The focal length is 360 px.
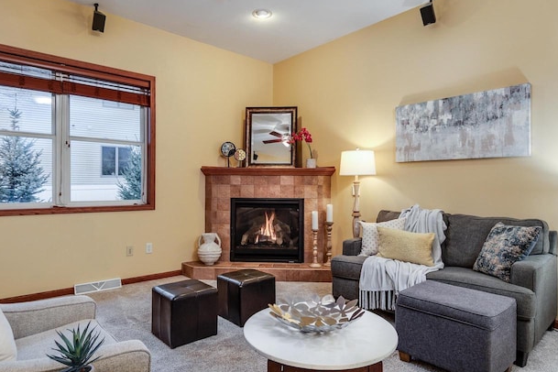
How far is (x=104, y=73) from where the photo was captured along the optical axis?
3.85 m

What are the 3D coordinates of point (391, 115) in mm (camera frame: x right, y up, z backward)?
(1224, 762, -3949)

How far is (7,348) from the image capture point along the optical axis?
128 centimetres

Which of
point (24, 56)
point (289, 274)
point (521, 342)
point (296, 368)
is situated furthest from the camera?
point (289, 274)

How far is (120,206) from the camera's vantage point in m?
3.95

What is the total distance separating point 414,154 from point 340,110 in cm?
119

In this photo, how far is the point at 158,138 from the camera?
423cm

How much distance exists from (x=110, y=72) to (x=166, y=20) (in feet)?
2.77

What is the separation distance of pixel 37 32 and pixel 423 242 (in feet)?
13.1

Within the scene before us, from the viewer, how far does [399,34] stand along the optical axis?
3.87 metres

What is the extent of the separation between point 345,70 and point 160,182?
8.55 feet

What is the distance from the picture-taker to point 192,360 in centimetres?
227

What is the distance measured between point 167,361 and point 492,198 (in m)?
2.89

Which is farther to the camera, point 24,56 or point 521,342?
point 24,56

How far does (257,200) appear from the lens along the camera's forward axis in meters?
4.55

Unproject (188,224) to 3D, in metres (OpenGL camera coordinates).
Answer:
(-1.14, -0.49, -4.51)

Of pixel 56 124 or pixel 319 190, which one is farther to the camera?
pixel 319 190

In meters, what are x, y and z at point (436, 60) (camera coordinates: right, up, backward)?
(1.54, 1.23, -3.57)

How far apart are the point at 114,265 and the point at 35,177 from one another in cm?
119

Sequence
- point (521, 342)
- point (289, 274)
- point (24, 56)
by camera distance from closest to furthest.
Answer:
1. point (521, 342)
2. point (24, 56)
3. point (289, 274)

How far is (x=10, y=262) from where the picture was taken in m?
3.26

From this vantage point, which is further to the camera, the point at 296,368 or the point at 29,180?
the point at 29,180

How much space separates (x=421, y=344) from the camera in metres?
2.19
